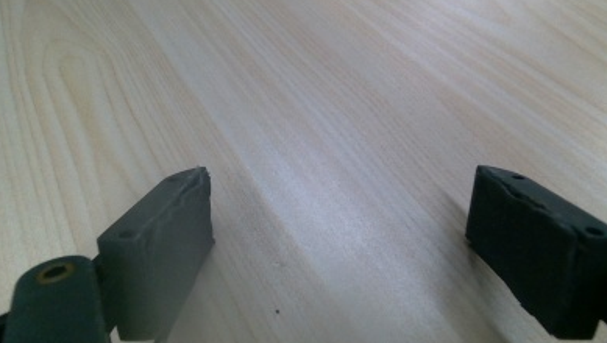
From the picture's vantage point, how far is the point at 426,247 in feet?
0.334

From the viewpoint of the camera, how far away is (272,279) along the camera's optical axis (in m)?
0.099

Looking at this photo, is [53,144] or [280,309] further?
[53,144]

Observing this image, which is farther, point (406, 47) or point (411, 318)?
point (406, 47)

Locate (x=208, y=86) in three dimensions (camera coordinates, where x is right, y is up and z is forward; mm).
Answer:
(-37, 34, 134)

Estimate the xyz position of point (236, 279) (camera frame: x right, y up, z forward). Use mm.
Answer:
(-19, -31, 99)

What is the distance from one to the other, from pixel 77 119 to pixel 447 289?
141 mm

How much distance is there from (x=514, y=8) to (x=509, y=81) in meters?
0.047

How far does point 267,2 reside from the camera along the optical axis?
157mm

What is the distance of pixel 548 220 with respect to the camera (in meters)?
0.062

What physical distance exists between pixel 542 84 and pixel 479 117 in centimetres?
3.3

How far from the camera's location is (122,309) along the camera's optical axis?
63 mm

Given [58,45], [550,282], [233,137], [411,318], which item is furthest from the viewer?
[58,45]

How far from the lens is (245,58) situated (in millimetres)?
141

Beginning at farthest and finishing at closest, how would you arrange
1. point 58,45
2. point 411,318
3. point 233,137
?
1. point 58,45
2. point 233,137
3. point 411,318

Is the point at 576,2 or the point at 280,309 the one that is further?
the point at 576,2

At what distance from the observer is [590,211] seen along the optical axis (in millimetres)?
106

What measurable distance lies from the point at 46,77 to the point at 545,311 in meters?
0.181

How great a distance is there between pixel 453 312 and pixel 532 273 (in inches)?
1.27

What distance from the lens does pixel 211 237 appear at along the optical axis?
0.103 m

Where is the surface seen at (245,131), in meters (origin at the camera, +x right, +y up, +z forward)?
(-0.021, 0.014, 0.123)

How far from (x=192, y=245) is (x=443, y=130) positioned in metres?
0.093

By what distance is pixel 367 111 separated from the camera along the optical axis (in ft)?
0.415
